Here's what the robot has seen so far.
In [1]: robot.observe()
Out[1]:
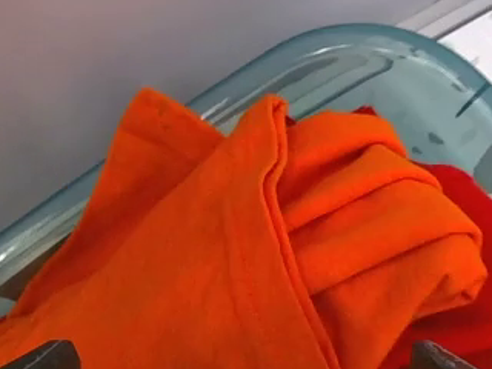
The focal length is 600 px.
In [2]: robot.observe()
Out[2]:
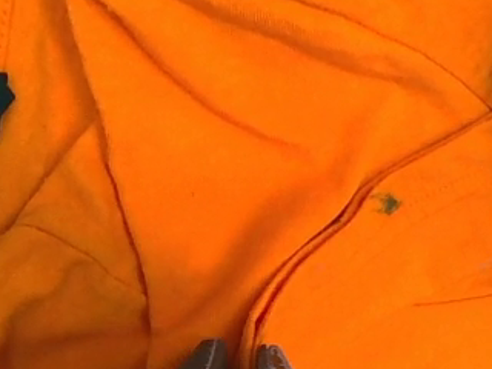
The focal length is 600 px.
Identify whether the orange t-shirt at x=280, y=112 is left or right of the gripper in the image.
Right
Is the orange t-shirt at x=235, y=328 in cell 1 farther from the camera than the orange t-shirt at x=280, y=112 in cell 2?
Yep
